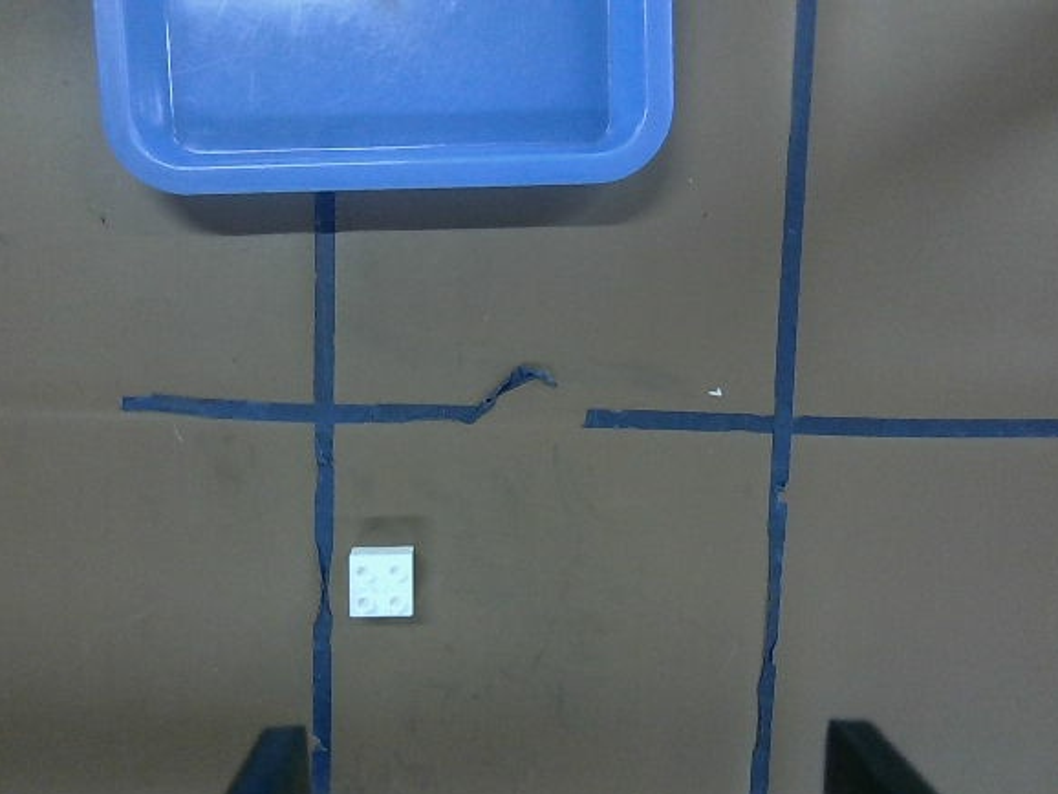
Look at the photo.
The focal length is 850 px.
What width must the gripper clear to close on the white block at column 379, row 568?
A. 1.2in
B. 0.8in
A.
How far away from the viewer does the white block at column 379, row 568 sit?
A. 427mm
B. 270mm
A.
